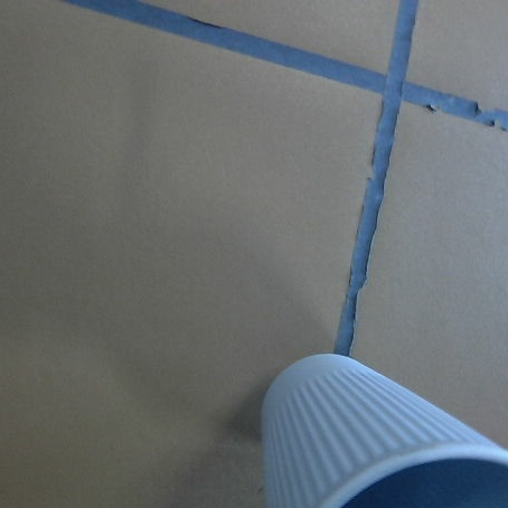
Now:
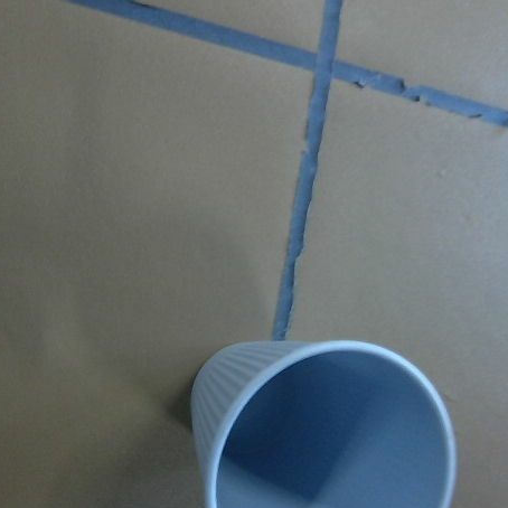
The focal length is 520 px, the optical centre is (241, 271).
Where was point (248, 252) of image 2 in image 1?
[309, 283]
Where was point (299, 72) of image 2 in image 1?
[367, 94]
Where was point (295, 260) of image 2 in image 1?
[358, 292]
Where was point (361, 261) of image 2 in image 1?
[427, 295]
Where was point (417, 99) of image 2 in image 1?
[492, 123]
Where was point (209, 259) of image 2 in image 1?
[268, 289]
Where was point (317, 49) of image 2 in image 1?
[387, 71]
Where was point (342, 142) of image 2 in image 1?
[411, 169]
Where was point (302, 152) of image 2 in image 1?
[368, 179]
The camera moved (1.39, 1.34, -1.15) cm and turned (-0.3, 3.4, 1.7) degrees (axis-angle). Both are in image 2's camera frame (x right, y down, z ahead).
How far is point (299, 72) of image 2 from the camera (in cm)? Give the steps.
Same point in image 1: (367, 94)
Lens distortion: small
Without the rotation = (367, 94) rotated by (0.3, -3.4, -1.7) degrees = (330, 90)
Parallax in x = 330 − 299 = 31 px
Pixels from centre = 330 − 241 = 89 px
Depth = (focal length × move right − pixels from centre × move ahead) ÷ parallax = (520 × 1.39 − 89 × (-1.15)) ÷ 31 = (722.8 − (-102.35)) ÷ 31 = 825.15 ÷ 31 = 26.6 cm
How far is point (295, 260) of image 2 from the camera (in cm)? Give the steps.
Same point in image 1: (358, 292)
Lens distortion: small
Without the rotation = (358, 292) rotated by (0.3, -3.4, -1.7) degrees = (326, 286)
Parallax in x = 326 − 295 = 31 px
Pixels from centre = 326 − 241 = 85 px
Depth = (focal length × move right − pixels from centre × move ahead) ÷ parallax = (520 × 1.39 − 85 × (-1.15)) ÷ 31 = (722.8 − (-97.75)) ÷ 31 = 820.55 ÷ 31 = 26.5 cm
